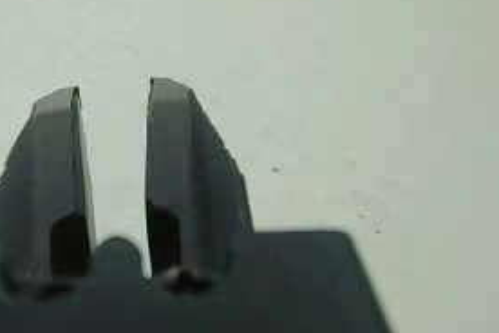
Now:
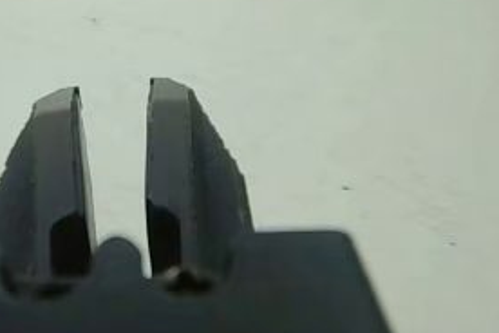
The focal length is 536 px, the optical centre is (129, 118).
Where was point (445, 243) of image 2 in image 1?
[383, 227]
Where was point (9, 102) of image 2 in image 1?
out of view
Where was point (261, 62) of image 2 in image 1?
[217, 40]
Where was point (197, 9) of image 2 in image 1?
out of view
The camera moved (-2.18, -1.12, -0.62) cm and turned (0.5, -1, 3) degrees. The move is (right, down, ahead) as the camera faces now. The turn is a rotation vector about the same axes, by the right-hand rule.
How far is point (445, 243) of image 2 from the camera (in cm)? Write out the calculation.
Same point in image 1: (383, 227)
Lens distortion: small
Corrected for the turn = (383, 227) rotated by (-0.5, 1, -3) degrees = (401, 219)
Shift in x = 401 - 445 = -44 px
Pixels from centre = 401 - 129 = 272 px
Depth = (focal length · move right - pixels from centre · move ahead) / shift = (536 · (-2.18) - 272 · (-0.62)) / (-44) = (-1168.48 - (-168.64)) / (-44) = -999.84 / (-44) = 22.7 cm
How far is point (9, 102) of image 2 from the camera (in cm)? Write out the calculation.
Same point in image 1: out of view, so can't triangulate
Estimated depth ≈ 24.4 cm
